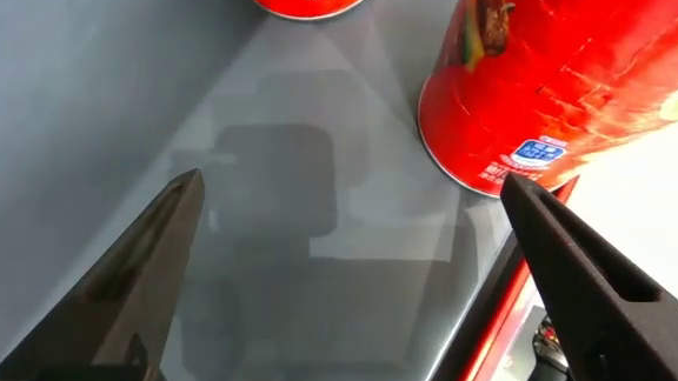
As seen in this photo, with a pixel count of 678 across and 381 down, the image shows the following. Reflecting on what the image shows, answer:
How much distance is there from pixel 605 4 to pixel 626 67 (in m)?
0.014

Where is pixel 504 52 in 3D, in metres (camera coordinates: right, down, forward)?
(0.038, -0.032, 0.090)

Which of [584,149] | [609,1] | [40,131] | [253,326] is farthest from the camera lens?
[40,131]

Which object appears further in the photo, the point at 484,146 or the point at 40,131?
the point at 40,131

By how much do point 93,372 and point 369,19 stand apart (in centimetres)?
15.5

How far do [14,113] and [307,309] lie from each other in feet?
0.506

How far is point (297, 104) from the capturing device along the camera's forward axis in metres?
0.157

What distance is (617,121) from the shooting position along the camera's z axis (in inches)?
3.53

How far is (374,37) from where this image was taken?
0.163 metres

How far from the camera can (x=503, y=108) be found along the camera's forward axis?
10.2cm

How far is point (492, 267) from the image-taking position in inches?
5.45

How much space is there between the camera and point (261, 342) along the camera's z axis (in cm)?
13.1

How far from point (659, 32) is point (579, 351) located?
2.64 inches

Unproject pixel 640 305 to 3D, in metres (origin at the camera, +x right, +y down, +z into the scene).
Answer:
(0.061, 0.023, 0.078)

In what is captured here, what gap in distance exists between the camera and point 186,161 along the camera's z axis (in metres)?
0.152

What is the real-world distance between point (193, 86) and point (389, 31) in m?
0.085

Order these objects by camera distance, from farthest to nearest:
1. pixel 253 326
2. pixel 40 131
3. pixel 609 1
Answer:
pixel 40 131 > pixel 253 326 > pixel 609 1

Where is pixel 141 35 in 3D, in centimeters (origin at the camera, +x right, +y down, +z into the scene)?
(-8.9, -7.0, 17.1)

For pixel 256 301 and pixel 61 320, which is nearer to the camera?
pixel 61 320

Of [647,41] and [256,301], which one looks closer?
[647,41]

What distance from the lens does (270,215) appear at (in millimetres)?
144

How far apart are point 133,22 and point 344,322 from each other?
16.1 centimetres

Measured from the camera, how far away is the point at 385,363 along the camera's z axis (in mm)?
128
